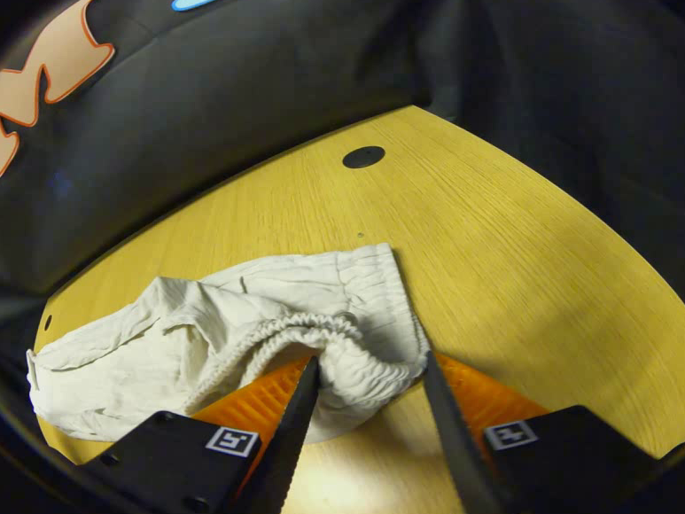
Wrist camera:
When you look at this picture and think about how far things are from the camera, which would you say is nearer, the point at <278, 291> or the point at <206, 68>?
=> point at <278, 291>
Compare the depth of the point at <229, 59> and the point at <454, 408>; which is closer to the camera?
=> point at <454, 408>
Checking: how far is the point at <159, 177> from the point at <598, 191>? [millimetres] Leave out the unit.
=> 848
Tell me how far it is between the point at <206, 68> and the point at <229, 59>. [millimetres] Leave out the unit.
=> 34
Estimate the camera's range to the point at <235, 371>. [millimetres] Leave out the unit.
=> 134
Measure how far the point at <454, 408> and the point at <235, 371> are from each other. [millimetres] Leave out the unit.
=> 110
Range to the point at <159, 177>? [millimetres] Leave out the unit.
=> 374
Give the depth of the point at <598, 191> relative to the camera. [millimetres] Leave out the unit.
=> 412
